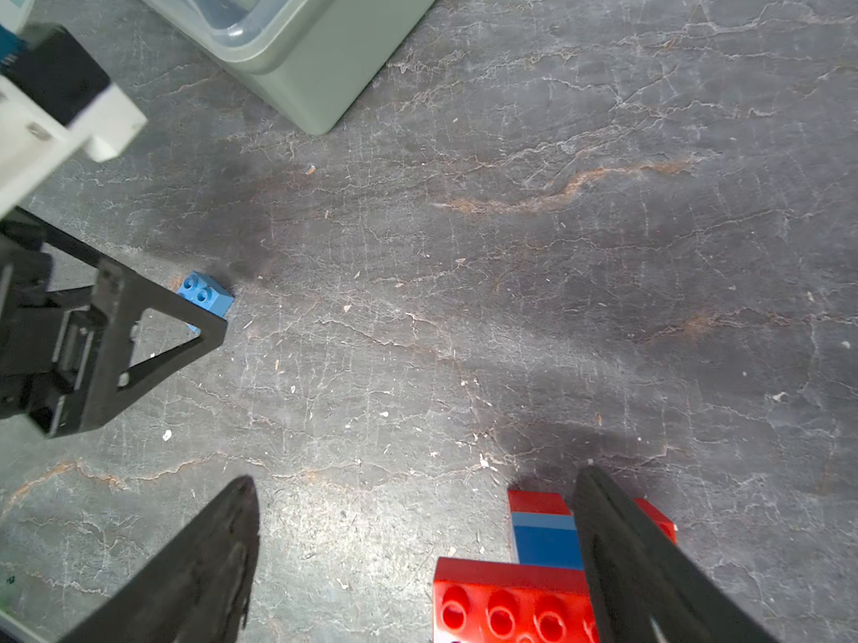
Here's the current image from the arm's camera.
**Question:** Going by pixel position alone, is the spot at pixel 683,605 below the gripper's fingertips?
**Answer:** yes

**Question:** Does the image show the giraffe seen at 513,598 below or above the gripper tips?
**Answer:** below

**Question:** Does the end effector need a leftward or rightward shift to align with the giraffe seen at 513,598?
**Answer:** right

